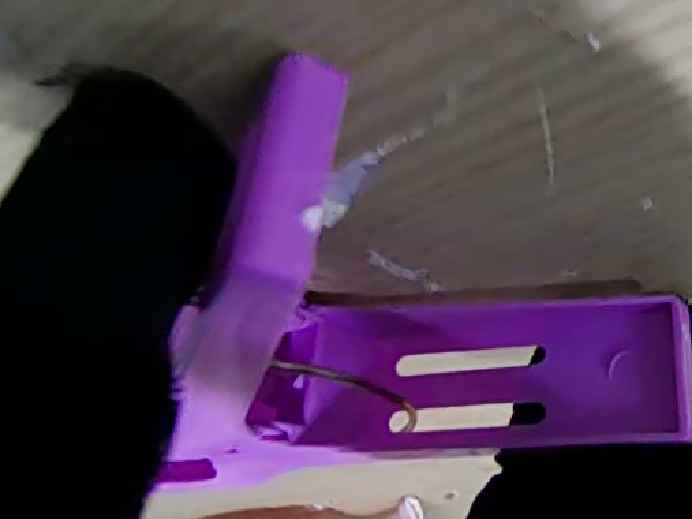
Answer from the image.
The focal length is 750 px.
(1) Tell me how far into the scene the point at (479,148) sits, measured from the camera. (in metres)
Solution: 0.106 m
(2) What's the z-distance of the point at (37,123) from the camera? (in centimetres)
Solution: 11.2 cm
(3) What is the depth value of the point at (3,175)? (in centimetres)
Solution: 12.5 cm
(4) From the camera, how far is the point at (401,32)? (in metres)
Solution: 0.087 m
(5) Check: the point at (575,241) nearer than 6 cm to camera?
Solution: No
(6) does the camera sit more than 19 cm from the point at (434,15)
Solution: No
